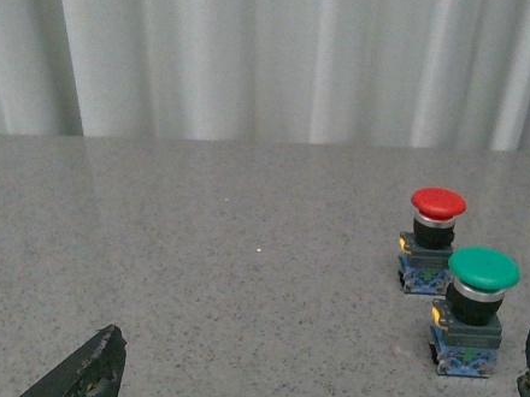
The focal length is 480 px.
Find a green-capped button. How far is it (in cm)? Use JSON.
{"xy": [482, 267], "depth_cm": 26.9}
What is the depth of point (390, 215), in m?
0.487
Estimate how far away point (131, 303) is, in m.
0.355
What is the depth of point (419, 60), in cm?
62.8
